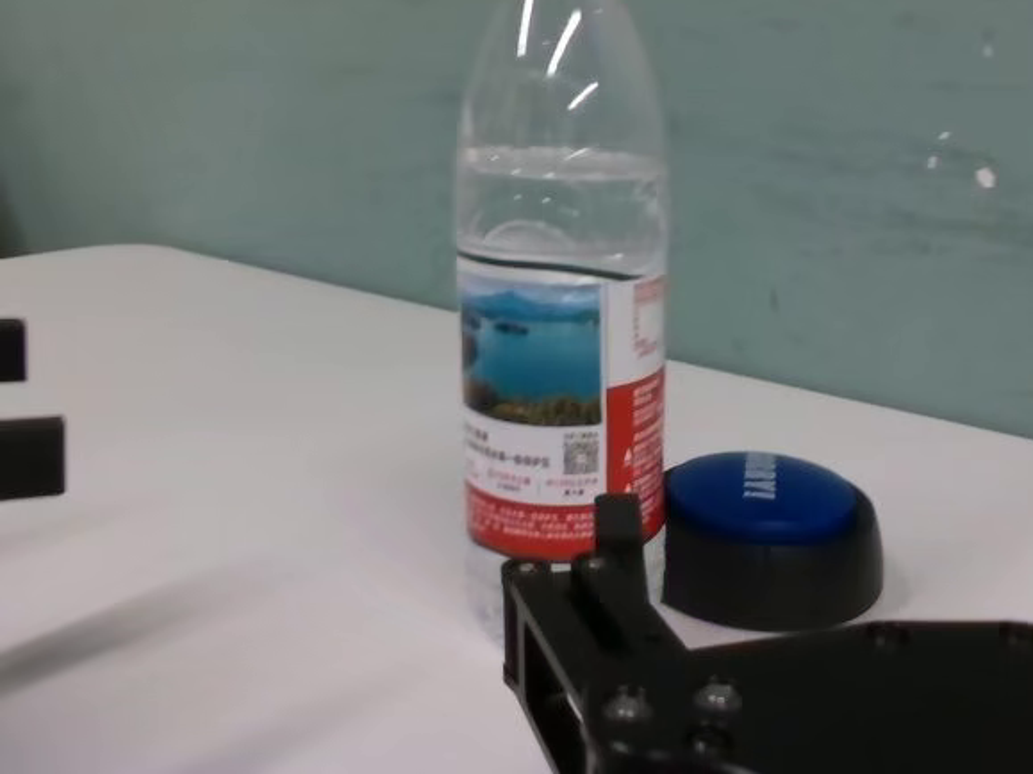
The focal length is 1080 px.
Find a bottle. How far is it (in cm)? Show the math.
Location: (561, 154)
Opposite edges: (459, 279), (664, 273)
Apparent size = sqrt((664 - 459)^2 + (279 - 273)^2) = 205 px
True size: about 5.8 cm
Depth = focal length * true size / apparent size = 1080 * 5.8 / 205 = 30.6 cm
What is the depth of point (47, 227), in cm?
106.0
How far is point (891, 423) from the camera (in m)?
0.543
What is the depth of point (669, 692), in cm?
11.1
